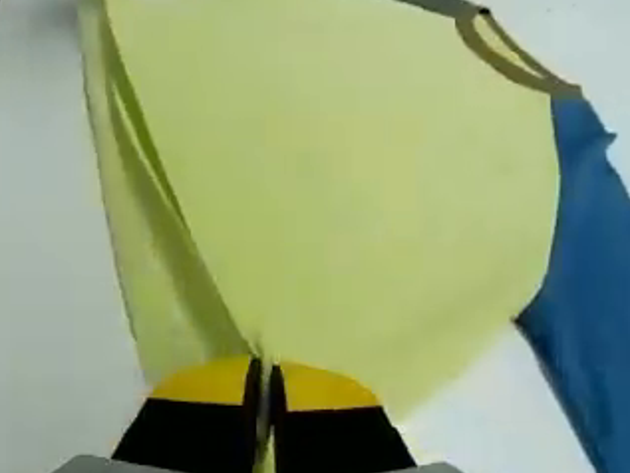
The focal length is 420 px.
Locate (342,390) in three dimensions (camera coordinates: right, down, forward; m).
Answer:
(0.008, 0.038, 0.099)

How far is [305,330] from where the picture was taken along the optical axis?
0.585 feet

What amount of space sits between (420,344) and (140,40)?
0.275m

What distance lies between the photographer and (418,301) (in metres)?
0.190

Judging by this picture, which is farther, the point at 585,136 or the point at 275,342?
the point at 585,136

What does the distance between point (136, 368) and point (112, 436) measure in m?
0.032

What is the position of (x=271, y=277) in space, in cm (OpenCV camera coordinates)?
(-1.9, 1.8, 18.6)

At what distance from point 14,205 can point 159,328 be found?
0.116m

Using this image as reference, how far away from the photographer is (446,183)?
0.227 meters

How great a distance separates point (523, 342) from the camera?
18.6 cm

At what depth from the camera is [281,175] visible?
21.4cm

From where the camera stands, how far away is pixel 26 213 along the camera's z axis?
19.1 cm

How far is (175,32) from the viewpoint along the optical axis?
0.276 metres

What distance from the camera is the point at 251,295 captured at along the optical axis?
0.596 ft

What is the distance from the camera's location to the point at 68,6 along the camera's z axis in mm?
301

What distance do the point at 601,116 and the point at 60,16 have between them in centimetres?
48.8

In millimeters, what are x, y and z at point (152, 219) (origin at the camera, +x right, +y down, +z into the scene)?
(-79, -7, 194)

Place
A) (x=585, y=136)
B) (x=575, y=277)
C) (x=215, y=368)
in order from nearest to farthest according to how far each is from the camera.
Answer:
(x=215, y=368) < (x=575, y=277) < (x=585, y=136)

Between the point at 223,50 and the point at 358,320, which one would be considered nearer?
the point at 358,320

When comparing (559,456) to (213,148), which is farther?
(213,148)

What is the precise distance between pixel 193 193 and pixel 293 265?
62mm

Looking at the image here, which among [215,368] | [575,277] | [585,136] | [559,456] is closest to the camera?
[215,368]

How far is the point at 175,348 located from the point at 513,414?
0.505ft
